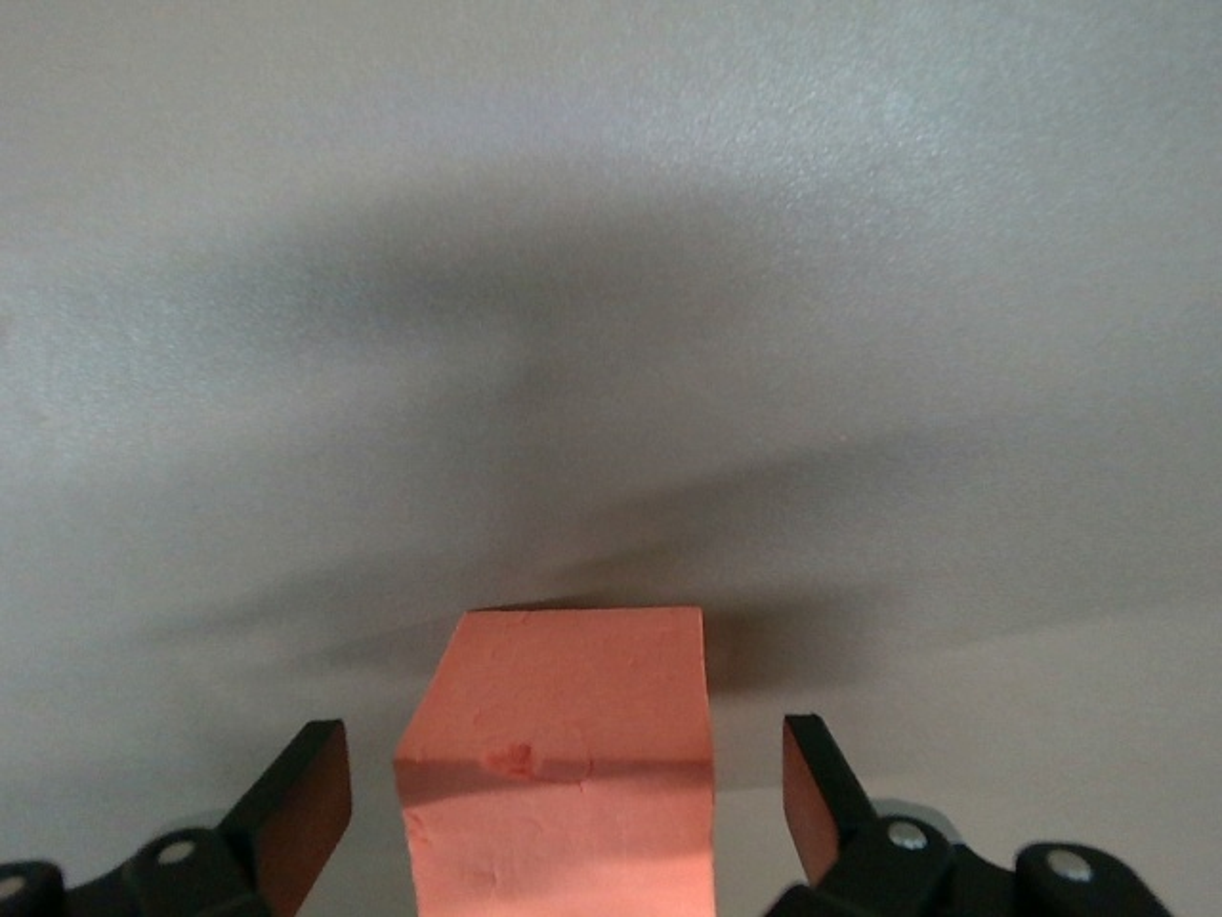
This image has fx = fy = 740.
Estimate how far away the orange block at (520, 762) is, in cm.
14.6
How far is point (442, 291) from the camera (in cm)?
16.9
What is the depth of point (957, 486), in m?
0.175
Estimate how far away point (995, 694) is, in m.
0.192
